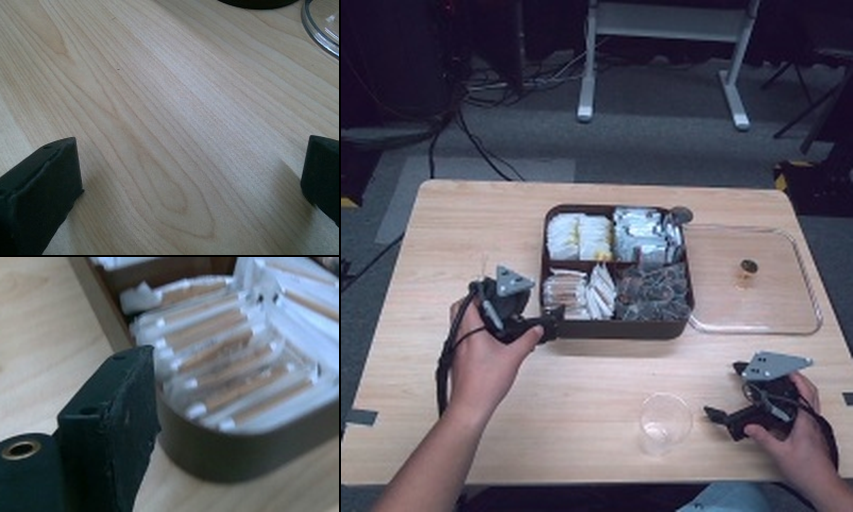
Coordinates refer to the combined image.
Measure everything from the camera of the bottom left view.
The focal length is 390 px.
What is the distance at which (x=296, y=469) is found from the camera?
0.21 meters

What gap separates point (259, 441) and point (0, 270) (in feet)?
0.75

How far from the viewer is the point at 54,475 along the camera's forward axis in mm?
70

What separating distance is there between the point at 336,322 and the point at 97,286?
0.420 feet

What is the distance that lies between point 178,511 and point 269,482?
0.166 feet

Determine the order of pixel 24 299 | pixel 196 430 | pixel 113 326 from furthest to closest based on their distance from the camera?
pixel 24 299 → pixel 113 326 → pixel 196 430

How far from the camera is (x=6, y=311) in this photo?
275 mm

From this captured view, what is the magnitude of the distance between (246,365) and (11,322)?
16.3cm

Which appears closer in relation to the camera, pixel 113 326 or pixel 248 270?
pixel 113 326

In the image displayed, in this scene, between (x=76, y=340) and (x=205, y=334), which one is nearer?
(x=205, y=334)

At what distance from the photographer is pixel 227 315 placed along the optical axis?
0.674 ft

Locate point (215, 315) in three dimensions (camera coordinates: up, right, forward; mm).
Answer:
(37, 25, 205)

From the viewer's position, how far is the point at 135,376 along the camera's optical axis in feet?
0.31

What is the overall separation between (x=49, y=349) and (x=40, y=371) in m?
0.02

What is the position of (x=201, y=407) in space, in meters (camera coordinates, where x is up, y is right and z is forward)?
(-0.010, 0.015, 0.174)

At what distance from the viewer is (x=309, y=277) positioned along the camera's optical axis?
21.5cm

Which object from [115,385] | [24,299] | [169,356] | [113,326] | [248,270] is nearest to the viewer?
[115,385]

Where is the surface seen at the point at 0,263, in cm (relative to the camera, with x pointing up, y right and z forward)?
(8.6, -11.8, 30.2)

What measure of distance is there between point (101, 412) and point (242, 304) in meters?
0.15

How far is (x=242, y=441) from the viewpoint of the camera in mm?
165

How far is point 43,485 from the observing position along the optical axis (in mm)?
68

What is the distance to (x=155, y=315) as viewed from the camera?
0.21m

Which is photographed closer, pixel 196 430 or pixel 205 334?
pixel 196 430
